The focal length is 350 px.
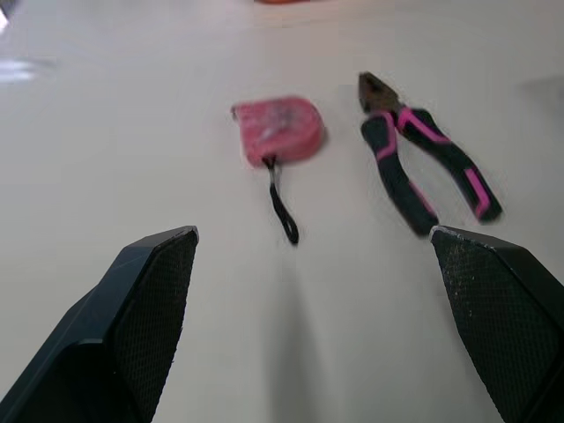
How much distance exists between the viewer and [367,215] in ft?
0.644

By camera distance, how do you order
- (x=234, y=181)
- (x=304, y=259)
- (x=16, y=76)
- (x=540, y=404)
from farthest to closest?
(x=16, y=76), (x=234, y=181), (x=304, y=259), (x=540, y=404)

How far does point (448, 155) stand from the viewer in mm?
210

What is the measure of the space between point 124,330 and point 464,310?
0.077 m

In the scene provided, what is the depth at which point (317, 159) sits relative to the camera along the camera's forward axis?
230 mm

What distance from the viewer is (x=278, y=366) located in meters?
0.146

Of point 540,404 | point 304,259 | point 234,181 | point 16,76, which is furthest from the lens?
point 16,76

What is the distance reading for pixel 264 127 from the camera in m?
0.229

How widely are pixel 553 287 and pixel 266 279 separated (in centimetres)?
12.5

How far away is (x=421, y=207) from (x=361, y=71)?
16.0 cm

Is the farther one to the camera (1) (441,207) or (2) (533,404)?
(1) (441,207)

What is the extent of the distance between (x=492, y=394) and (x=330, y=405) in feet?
0.257

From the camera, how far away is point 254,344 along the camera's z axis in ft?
0.494

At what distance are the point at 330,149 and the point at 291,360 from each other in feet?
0.463

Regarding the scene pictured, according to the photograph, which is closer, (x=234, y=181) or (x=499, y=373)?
(x=499, y=373)

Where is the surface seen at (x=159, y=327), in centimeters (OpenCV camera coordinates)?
(-2.6, 2.5, 7.2)

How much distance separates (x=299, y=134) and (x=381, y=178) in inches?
2.37

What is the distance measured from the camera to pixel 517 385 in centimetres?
6.5

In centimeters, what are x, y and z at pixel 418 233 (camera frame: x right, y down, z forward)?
(7.4, 1.3, 18.5)

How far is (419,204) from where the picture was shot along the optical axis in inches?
7.29

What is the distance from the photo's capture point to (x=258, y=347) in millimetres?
150

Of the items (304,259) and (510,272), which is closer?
(510,272)

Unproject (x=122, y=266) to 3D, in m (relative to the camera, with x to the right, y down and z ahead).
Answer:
(-0.032, 0.011, 0.069)
